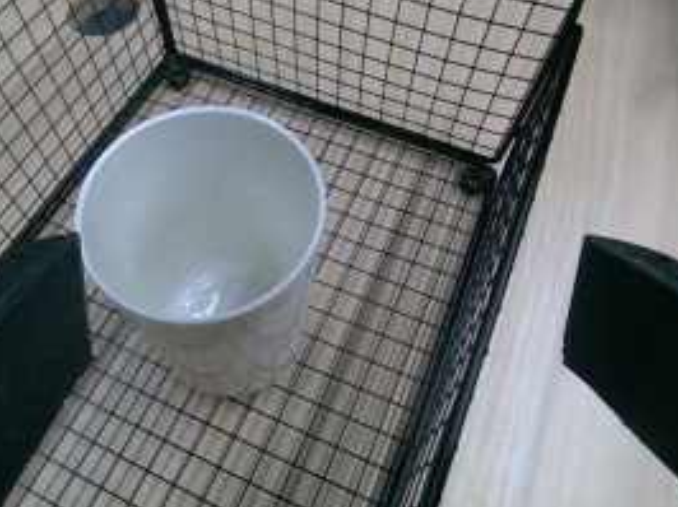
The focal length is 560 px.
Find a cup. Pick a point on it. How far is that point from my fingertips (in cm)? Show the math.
Where the fingertips would meet: at (325, 258), depth: about 11.4 cm
Cup: at (202, 248), depth: about 24.9 cm
Ahead = object depth - fingertip depth = 24.9 - 11.4 = 13.5 cm
Right of the fingertips: about -4.3 cm
Down from the fingertips: about 0.4 cm
Total distance = sqrt(ahead^2 + right^2 + down^2) = sqrt(13.5^2 + (-4.3)^2 + 0.4^2) = 14.2 cm
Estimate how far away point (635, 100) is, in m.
0.321
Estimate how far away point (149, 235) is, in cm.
20.9
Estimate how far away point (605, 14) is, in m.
0.359
